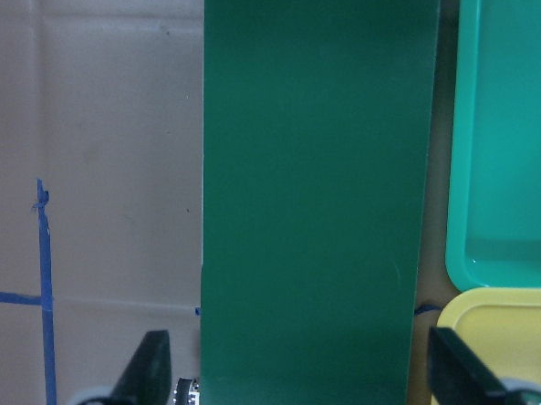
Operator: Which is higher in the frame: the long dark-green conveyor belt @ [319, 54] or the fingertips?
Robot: the long dark-green conveyor belt @ [319, 54]
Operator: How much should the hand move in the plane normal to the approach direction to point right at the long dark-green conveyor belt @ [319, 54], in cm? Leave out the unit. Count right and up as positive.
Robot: (2.2, 13.2)
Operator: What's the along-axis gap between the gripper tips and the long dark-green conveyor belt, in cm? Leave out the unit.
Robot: 12.1
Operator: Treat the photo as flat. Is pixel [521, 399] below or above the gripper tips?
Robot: below
